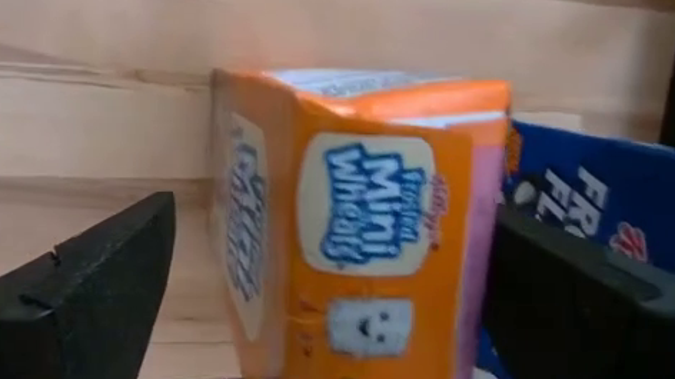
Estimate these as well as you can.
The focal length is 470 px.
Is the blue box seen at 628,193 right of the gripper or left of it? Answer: Right for the blue box seen at 628,193.
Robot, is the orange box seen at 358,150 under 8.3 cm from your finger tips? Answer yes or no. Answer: yes
